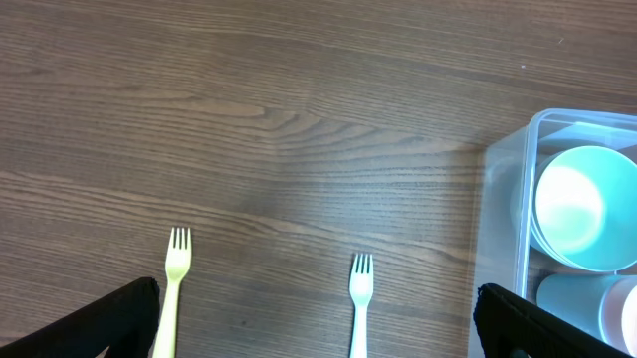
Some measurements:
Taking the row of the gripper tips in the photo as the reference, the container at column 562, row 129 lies above it.
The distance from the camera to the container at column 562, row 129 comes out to 12.0 inches.
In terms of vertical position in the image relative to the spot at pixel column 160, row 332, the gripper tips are further up.
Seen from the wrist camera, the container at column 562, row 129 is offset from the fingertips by 9.2 inches to the right.
